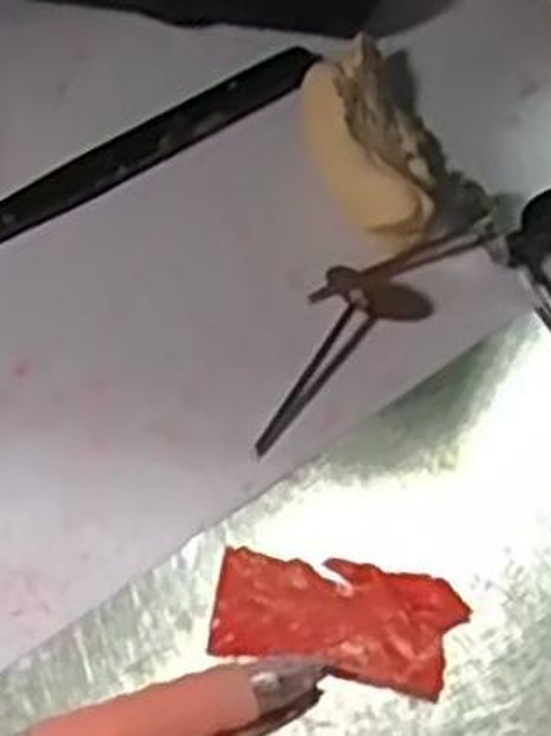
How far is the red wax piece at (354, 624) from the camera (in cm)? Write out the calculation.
Opposite edges: (219, 570), (467, 622)
Actual size ≈ 5.0 cm
Size in pixels = sqrt((467 - 219)^2 + (622 - 570)^2) = 253 px
Focal length ≈ 1300 px
Depth = focal length * actual size / size in pixels = 1300 * 5.0 / 253 = 25.7 cm
